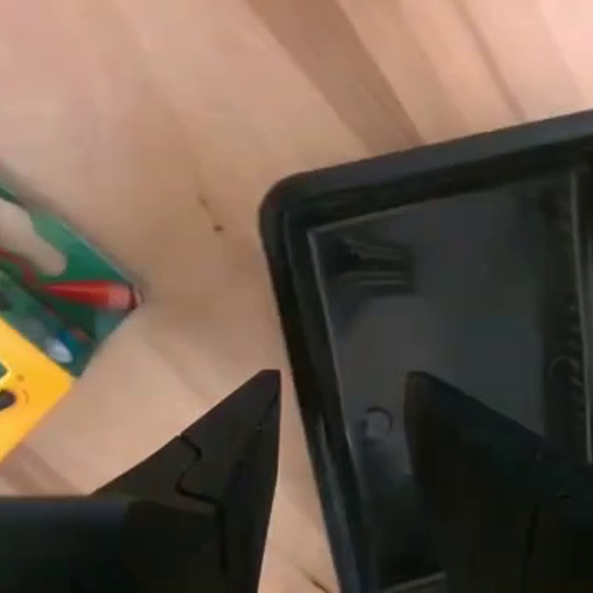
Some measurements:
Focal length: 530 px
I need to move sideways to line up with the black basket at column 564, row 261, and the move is 6.9 cm to the right.
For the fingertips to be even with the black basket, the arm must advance 5.8 cm.
